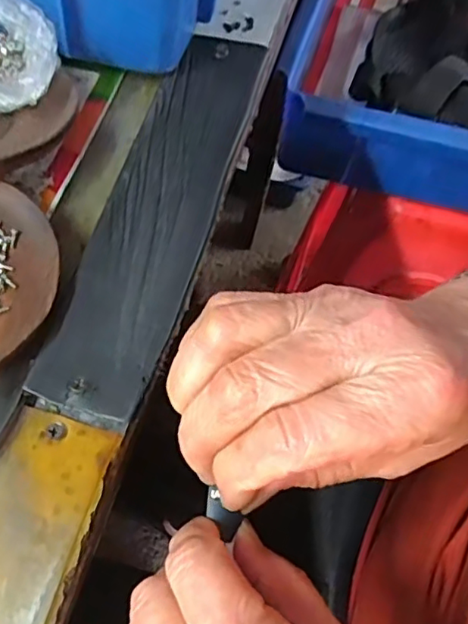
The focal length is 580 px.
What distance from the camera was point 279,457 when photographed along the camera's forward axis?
6.64 inches

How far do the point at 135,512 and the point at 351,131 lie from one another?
298 mm

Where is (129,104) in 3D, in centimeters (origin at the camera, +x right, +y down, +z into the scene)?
(-6.0, -10.7, 33.7)

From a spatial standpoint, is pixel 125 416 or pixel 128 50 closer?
pixel 125 416

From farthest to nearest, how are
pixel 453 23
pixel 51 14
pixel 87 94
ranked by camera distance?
pixel 453 23
pixel 87 94
pixel 51 14

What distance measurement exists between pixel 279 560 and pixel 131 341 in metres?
0.11

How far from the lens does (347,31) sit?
0.60 m

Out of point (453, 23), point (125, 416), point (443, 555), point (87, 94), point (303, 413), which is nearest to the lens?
point (303, 413)

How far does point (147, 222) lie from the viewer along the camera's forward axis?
0.28 metres

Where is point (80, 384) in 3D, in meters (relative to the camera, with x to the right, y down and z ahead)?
(-0.065, 0.031, 0.235)

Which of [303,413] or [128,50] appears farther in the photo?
[128,50]

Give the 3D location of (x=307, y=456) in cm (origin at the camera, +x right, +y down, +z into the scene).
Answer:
(2.0, 4.3, 16.8)

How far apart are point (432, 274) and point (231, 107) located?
11.19 inches

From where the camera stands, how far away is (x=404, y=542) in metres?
0.30

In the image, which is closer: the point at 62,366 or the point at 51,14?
the point at 62,366

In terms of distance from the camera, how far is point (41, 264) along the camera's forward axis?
0.26 meters

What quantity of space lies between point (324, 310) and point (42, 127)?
188mm

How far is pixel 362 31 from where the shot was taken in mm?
601

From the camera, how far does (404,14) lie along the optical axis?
596 mm

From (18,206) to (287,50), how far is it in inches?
10.08

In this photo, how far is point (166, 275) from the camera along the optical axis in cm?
27.0

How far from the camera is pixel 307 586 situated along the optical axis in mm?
181

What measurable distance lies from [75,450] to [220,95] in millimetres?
205
